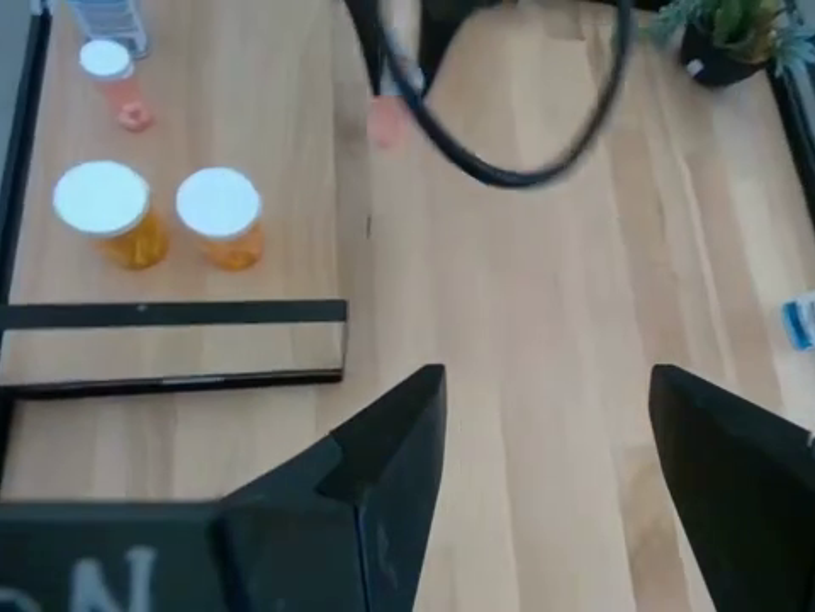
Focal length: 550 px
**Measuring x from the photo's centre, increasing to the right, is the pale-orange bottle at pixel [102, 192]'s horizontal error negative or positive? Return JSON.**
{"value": "negative"}

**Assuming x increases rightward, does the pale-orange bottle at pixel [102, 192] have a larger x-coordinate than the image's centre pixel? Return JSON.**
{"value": "no"}

